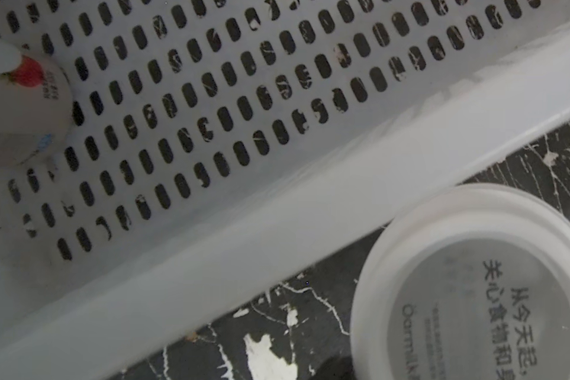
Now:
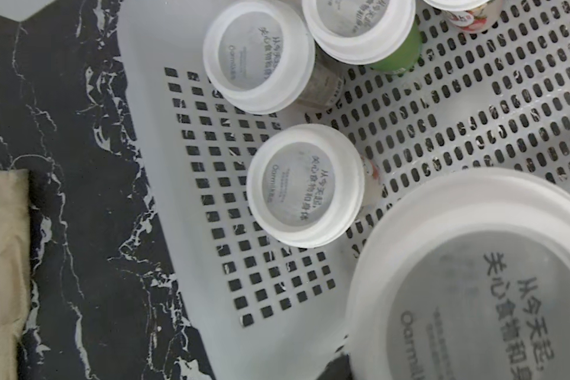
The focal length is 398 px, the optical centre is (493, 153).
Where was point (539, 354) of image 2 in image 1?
moved
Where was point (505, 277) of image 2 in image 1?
moved
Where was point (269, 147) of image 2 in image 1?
out of view
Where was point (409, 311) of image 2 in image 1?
moved
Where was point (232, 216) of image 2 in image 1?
out of view
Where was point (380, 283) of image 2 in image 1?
moved
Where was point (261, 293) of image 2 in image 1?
out of view
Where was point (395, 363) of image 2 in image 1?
moved
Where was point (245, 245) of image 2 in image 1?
out of view
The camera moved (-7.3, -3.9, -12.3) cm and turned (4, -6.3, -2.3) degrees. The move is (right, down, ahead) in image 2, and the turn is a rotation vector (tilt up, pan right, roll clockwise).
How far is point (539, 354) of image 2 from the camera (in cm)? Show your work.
Same point in image 1: it moved, so can't triangulate
Estimated depth ~ 9.2 cm
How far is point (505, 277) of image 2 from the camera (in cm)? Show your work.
Same point in image 1: it moved, so can't triangulate
Estimated depth ~ 9.2 cm
